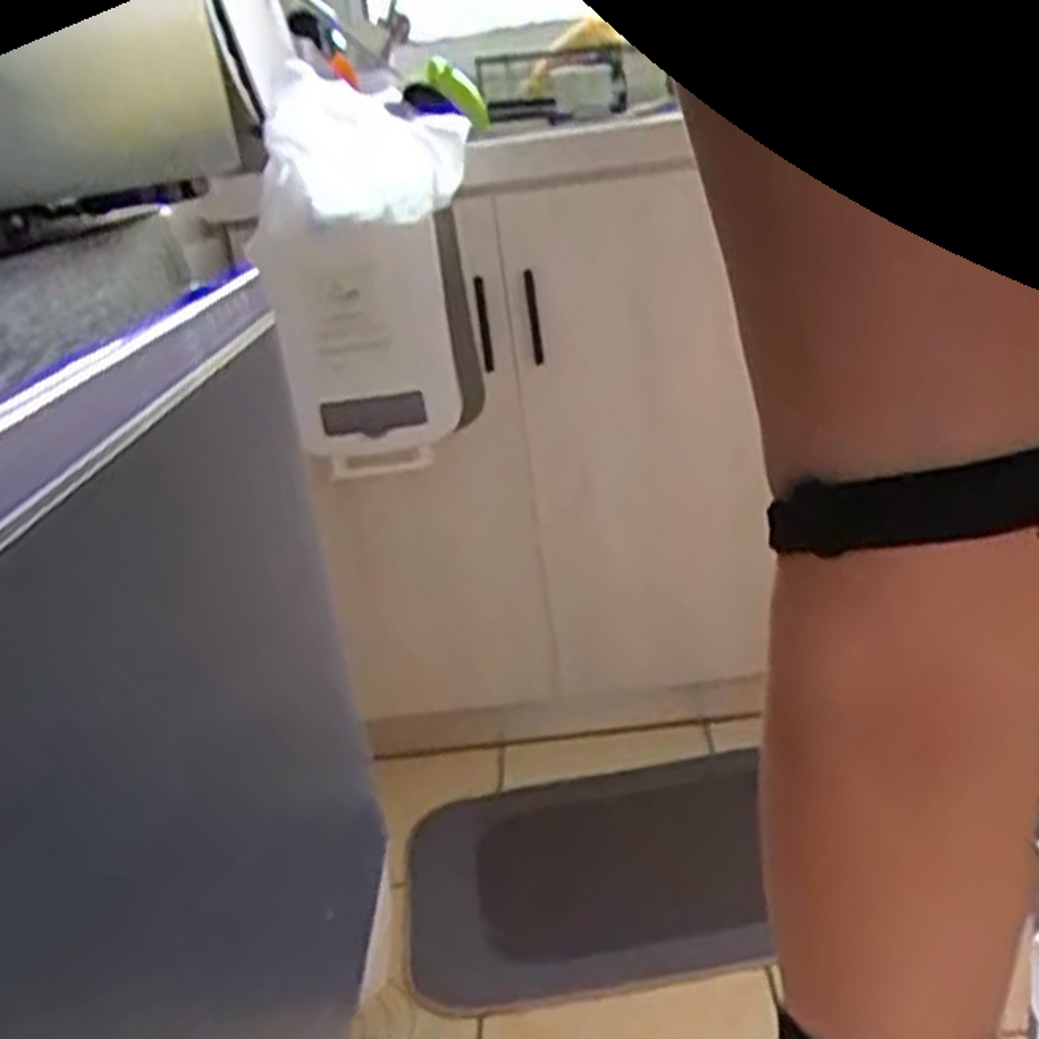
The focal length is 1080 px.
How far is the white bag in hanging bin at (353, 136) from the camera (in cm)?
118.5
